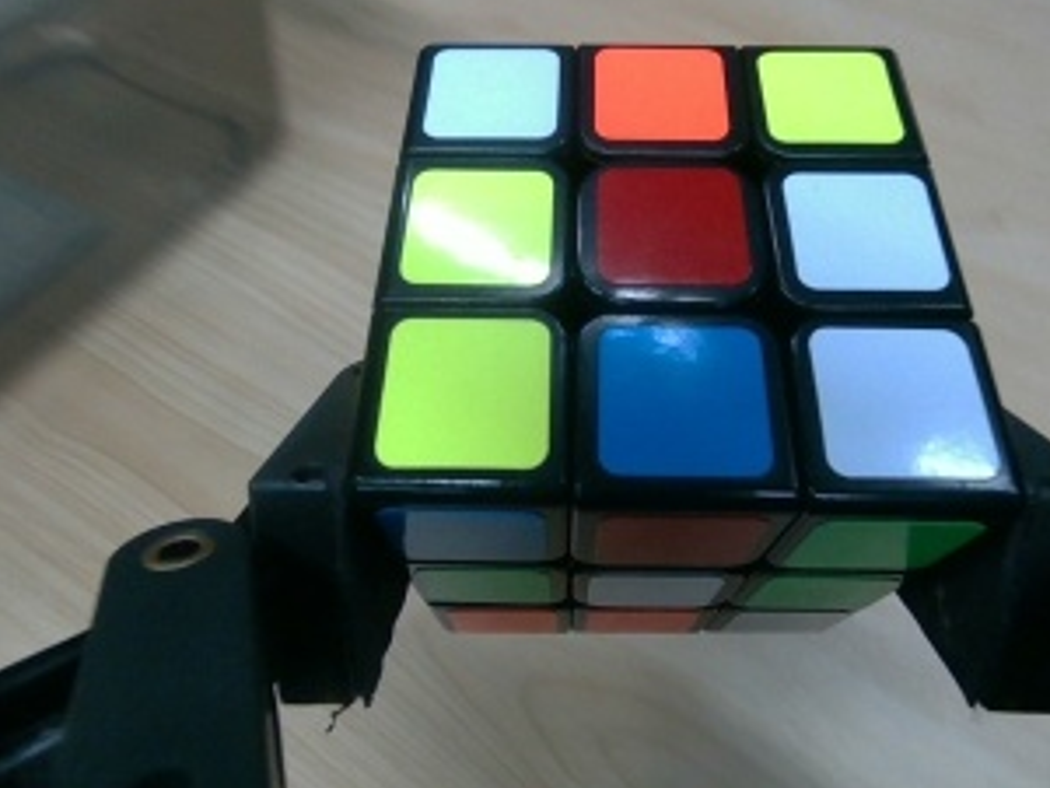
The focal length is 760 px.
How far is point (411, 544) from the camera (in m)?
0.074
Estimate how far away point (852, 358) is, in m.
0.070
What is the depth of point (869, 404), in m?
0.068
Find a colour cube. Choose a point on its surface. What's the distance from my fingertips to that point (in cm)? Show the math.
Where the fingertips would meet: at (625, 415), depth ≈ 11.2 cm
Colour cube: at (684, 443), depth ≈ 6.6 cm
Forward = object depth − fingertip depth = 6.6 − 11.2 = -4.6 cm
Right of the fingertips ≈ 0.1 cm
Down from the fingertips ≈ 0.0 cm
Total distance = √(forward² + right² + down²) = √((-4.6)² + 0.1² + 0.0²) = 4.6 cm
